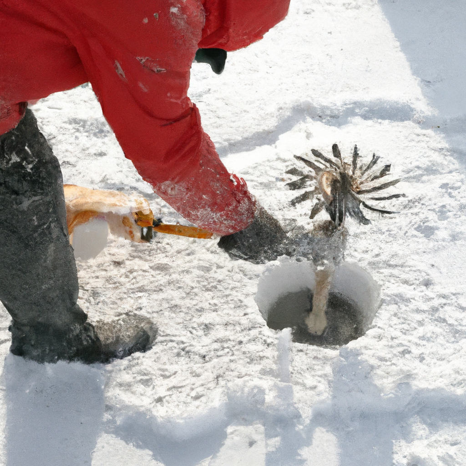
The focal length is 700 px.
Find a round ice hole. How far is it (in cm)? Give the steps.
Position in the image: (299, 294)
Edge pixels: (256, 296), (377, 307)
Span in the image = √((377 − 256)² + (307 − 296)²) = 121 px
True span ≈ 27.3 cm
Depth = focal length × true span / span in the image = 700 × 27.3 / 121 = 157.9 cm
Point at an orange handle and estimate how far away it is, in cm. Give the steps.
Position in the image: (183, 231)
Edge pixels: (153, 227), (213, 235)
Span in the image = √((213 − 153)² + (235 − 227)²) = 61 px
True span ≈ 12.7 cm
Depth = focal length × true span / span in the image = 700 × 12.7 / 61 = 145.7 cm
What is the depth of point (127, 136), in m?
1.073
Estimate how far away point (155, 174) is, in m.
1.122
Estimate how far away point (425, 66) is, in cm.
198.6
